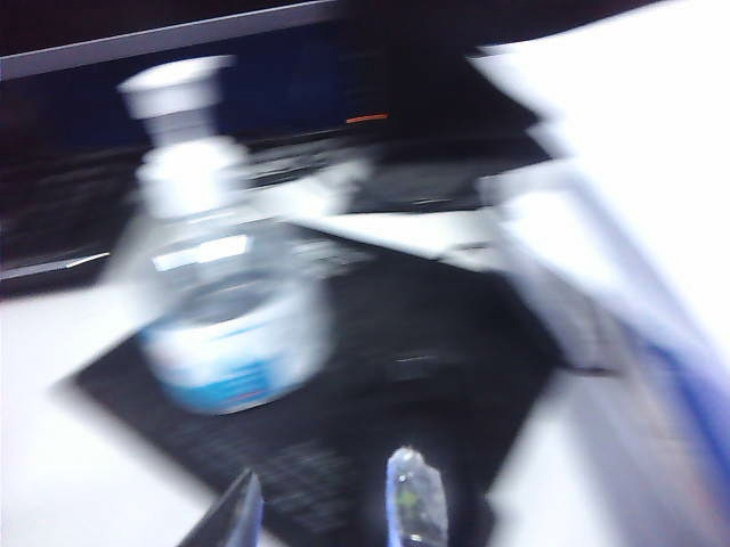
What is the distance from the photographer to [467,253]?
0.372 metres

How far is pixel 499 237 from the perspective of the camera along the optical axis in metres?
0.380

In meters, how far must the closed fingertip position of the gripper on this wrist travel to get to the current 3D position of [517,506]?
0.158

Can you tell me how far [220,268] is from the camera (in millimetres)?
237

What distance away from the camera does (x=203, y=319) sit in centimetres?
23.6

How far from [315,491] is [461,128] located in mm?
315

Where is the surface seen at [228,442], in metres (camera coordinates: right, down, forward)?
(-0.072, 0.086, 0.262)

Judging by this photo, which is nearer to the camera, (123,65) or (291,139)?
(123,65)

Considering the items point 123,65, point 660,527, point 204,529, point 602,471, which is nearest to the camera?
point 204,529

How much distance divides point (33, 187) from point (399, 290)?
0.314 meters

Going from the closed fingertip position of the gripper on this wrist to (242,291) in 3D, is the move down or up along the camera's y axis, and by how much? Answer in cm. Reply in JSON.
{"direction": "up", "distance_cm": 2.8}

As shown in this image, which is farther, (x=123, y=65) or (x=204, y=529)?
(x=123, y=65)

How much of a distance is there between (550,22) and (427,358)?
0.259 metres

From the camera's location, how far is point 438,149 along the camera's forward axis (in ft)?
1.520

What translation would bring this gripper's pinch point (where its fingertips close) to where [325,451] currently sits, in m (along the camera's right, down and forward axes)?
(-0.013, 0.050, 0.155)

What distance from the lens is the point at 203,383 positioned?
0.842ft

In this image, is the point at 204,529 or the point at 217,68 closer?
the point at 204,529

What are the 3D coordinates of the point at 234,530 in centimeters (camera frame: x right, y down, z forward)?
(-2.1, 4.0, 8.1)

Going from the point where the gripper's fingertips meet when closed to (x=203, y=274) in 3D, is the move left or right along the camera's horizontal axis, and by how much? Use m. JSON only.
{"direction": "left", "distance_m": 0.068}

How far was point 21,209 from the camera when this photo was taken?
40.2 centimetres

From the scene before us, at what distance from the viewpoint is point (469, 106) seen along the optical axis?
421 millimetres

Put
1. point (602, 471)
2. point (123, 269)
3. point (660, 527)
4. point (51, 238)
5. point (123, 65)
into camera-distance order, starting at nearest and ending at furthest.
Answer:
point (660, 527) → point (602, 471) → point (51, 238) → point (123, 269) → point (123, 65)

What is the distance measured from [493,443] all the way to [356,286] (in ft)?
0.479

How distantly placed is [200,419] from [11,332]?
0.179 meters

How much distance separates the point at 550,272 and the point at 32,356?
12.89 inches

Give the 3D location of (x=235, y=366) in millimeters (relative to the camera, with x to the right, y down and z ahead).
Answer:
(-66, 46, 253)

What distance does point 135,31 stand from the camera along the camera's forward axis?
1.304ft
